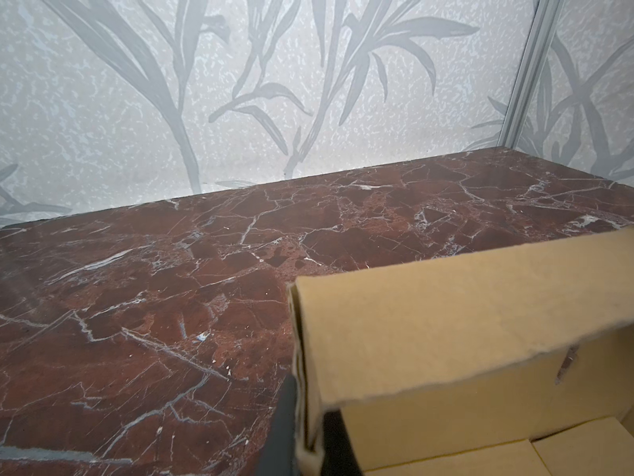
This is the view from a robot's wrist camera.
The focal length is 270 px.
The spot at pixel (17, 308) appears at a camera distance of 0.308 meters.
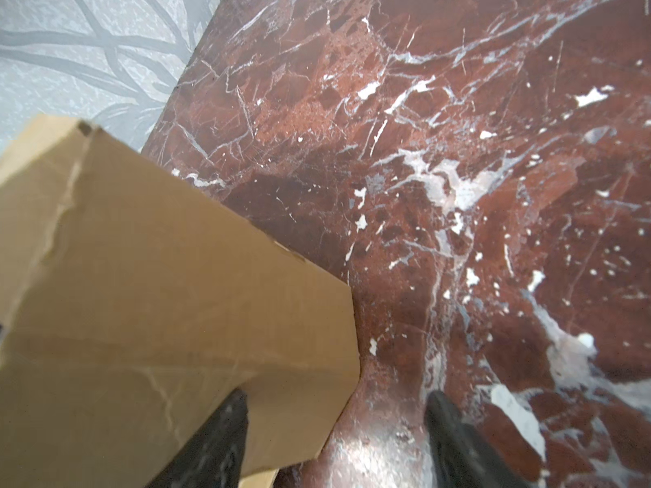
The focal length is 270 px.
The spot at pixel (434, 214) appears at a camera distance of 0.173 meters.
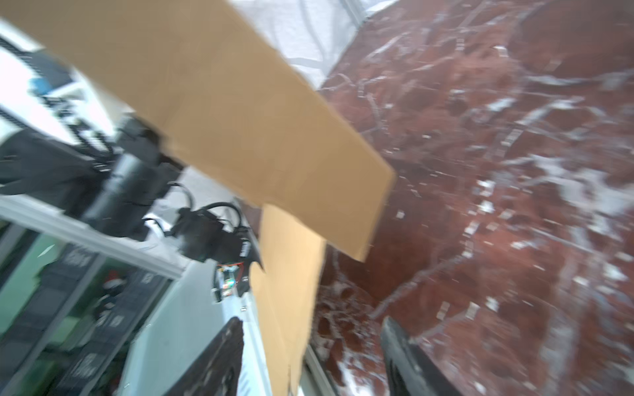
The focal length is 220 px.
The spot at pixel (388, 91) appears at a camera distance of 0.422 meters.
